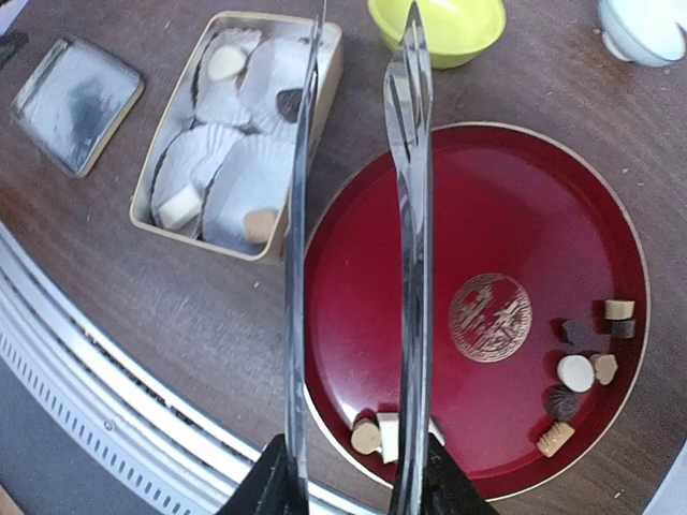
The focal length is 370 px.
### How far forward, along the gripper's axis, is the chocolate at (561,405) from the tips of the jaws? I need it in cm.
The gripper's remaining advance to be level with the chocolate at (561,405) is 11.1cm.

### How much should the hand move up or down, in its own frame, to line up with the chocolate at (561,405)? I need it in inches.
The gripper's vertical error to the chocolate at (561,405), expressed in its own frame, is 4.7in down.

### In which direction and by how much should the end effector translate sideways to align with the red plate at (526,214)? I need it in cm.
Lining my fingers up with the red plate at (526,214) takes a sideways move of 14.3cm right.

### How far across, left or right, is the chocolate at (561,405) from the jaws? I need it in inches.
With respect to the gripper tips, the lateral displacement of the chocolate at (561,405) is 6.7in right.

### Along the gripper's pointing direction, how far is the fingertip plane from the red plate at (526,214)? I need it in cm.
Looking down the gripper's axis, the fingertips are behind the red plate at (526,214) by 20.1cm.

